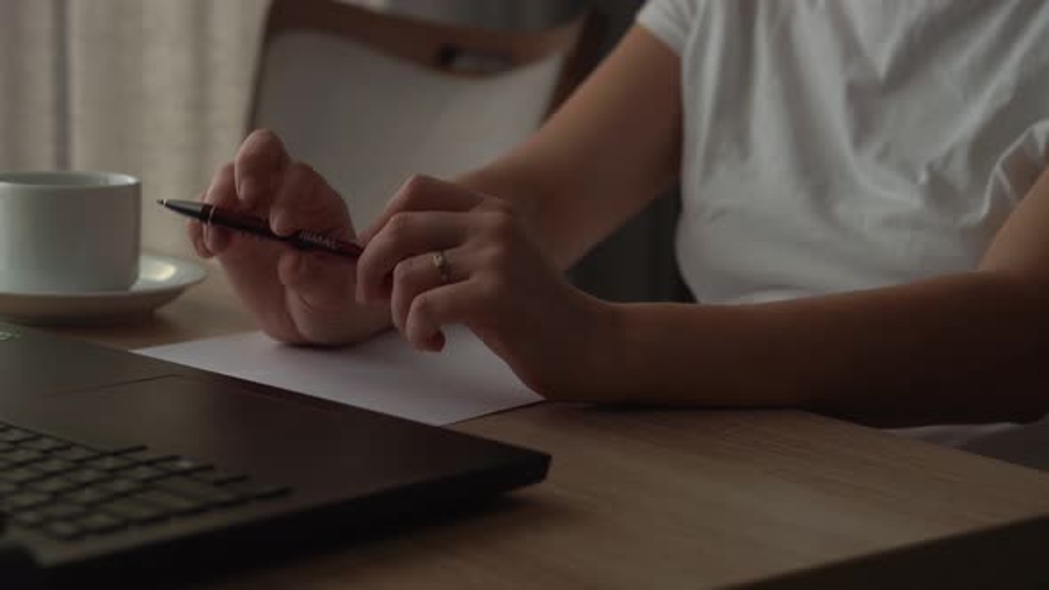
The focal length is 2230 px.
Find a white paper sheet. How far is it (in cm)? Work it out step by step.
Pixel: (370, 374)
Edges: (139, 352), (537, 395)
Size in pixels = √((537 − 139)² + (395 − 352)²) = 400 px
Real size ≈ 23.3 cm
Distance = focal length × real size ÷ size in pixels = 2230 × 23.3 ÷ 400 = 129.9 cm
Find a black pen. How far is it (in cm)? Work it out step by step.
Pixel: (262, 228)
Edges: (157, 201), (360, 255)
Size in pixels = √((360 − 157)² + (255 − 201)²) = 210 px
Real size ≈ 12.2 cm
Distance = focal length × real size ÷ size in pixels = 2230 × 12.2 ÷ 210 = 129.6 cm
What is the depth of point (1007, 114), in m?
1.56
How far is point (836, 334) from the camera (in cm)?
128.5
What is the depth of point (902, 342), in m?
1.30
